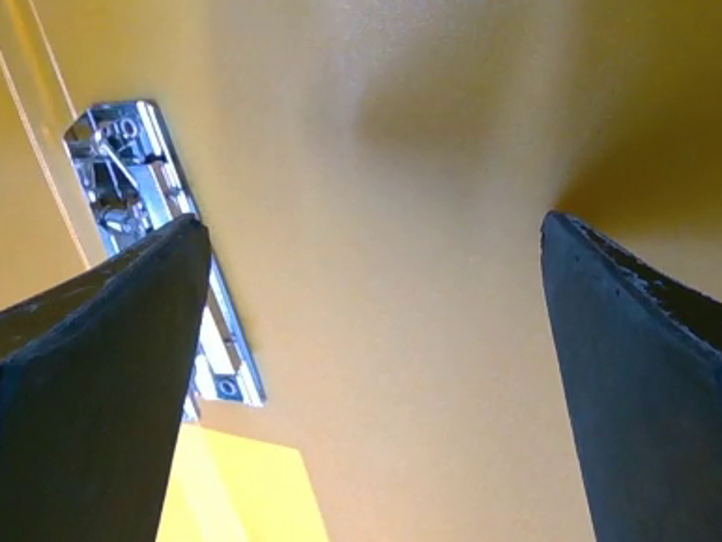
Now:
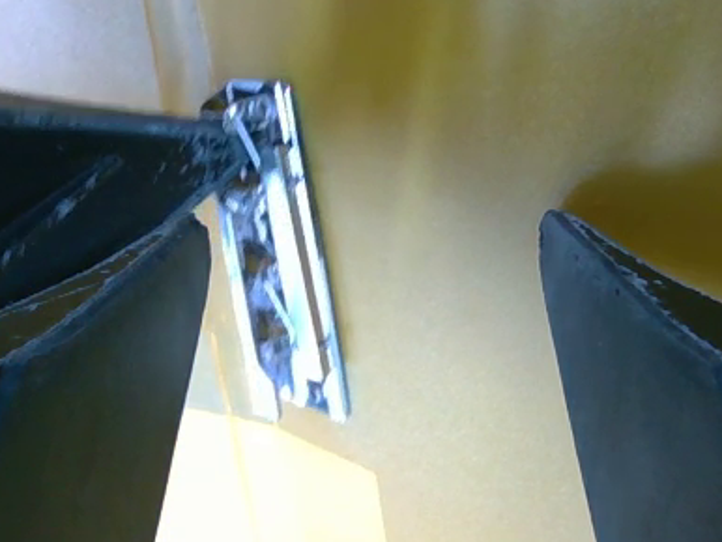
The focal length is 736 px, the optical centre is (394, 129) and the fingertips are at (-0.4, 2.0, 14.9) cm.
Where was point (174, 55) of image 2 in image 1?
[29, 86]
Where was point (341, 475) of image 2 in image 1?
[264, 458]
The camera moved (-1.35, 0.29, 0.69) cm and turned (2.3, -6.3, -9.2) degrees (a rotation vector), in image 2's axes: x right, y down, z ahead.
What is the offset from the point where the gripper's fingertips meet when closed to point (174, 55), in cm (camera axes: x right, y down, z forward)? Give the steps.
Same point in image 1: (29, 86)
Lens distortion: small
Without the rotation = (29, 86) rotated by (-2.3, 6.3, 9.2) degrees = (134, 68)
Disparity in x = 134 − 174 = -40 px
Pixels from centre = 134 − 394 = -260 px
Depth = (focal length × move right − pixels from centre × move ahead) ÷ disparity = (736 × (-1.35) − (-260) × 0.69) ÷ (-40) = (-993.6 − (-179.4)) ÷ (-40) = -814.2 ÷ (-40) = 20.4 cm
Right of the camera = (x − centre x) × depth ÷ focal length = (174 − 394) × 20.4 ÷ 736 = -6.1 cm
Down from the camera = (y − centre y) × depth ÷ focal length = (55 − 129) × 20.4 ÷ 736 = -2.1 cm
Offset = (right, down, depth) − fingertips = (-6.1, -2.1, 20.4) − (-0.4, 2.0, 14.9) = (-5.7, -4.1, 5.5) cm
Would closing now pinch that exact spot? no
